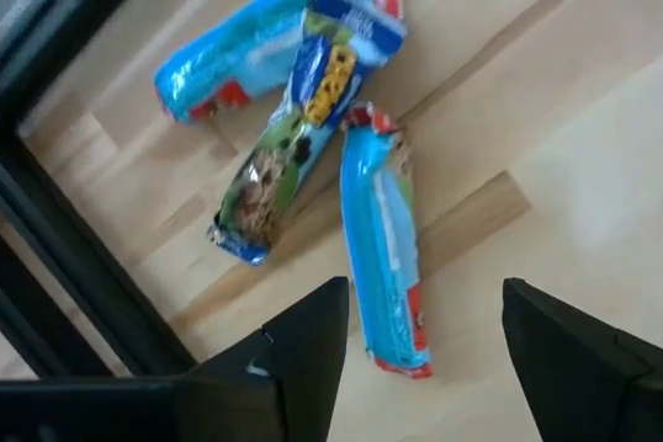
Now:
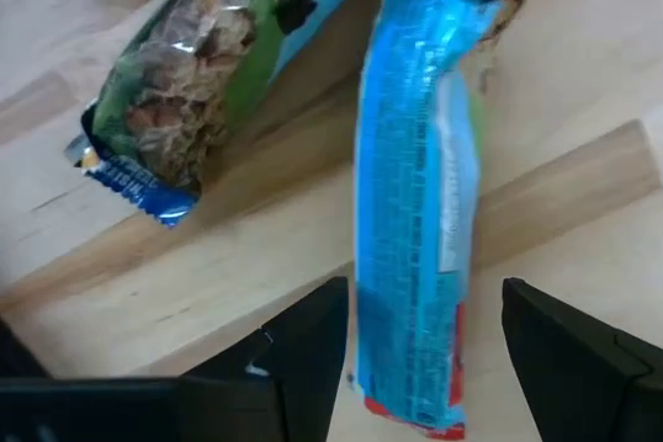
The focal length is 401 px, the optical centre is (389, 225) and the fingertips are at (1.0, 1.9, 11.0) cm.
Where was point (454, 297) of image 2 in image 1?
[403, 284]
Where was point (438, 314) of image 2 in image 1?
[396, 294]
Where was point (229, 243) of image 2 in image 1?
[287, 274]
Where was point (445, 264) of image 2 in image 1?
[394, 265]
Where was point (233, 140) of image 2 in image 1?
[283, 217]
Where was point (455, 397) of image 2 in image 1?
[419, 344]
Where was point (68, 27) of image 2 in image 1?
[202, 172]
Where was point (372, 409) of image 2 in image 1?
[376, 361]
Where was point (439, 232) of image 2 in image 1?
[386, 249]
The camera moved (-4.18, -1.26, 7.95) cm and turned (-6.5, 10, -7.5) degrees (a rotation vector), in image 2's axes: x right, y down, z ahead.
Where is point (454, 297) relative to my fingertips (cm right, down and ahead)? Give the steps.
In image 1: (403, 284)
Lens distortion: small
Without the rotation = (403, 284) rotated by (6.5, -10, 7.5) degrees = (328, 235)
Shift in x = 328 - 454 = -126 px
Pixels from centre = 328 - 389 = -61 px
Depth = (focal length * move right - pixels from centre * move ahead) / shift = (401 * (-4.18) - (-61) * 7.95) / (-126) = (-1676.18 - (-484.95)) / (-126) = -1191.23 / (-126) = 9.5 cm
Right of the camera = (x - centre x) * depth / focal length = (454 - 389) * 9.5 / 401 = 1.5 cm
Down from the camera = (y - centre y) * depth / focal length = (297 - 225) * 9.5 / 401 = 1.7 cm
From the fingertips = (right, down, depth) - fingertips = (1.5, 1.7, 9.5) - (1.0, 1.9, 11.0) = (0.5, -0.2, -1.5) cm
Would closing now pinch that exact spot? yes
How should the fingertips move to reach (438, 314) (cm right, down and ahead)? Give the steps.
In image 1: (396, 294)
Lens distortion: small
Without the rotation = (396, 294) rotated by (6.5, -10, 7.5) degrees = (320, 244)
Shift in x = 320 - 438 = -118 px
Pixels from centre = 320 - 389 = -69 px
Depth = (focal length * move right - pixels from centre * move ahead) / shift = (401 * (-4.18) - (-69) * 7.95) / (-118) = (-1676.18 - (-548.55)) / (-118) = -1127.63 / (-118) = 9.6 cm
Right of the camera = (x - centre x) * depth / focal length = (438 - 389) * 9.6 / 401 = 1.2 cm
Down from the camera = (y - centre y) * depth / focal length = (314 - 225) * 9.6 / 401 = 2.1 cm
From the fingertips = (right, down, depth) - fingertips = (1.2, 2.1, 9.6) - (1.0, 1.9, 11.0) = (0.2, 0.2, -1.4) cm
Would closing now pinch that exact spot? yes
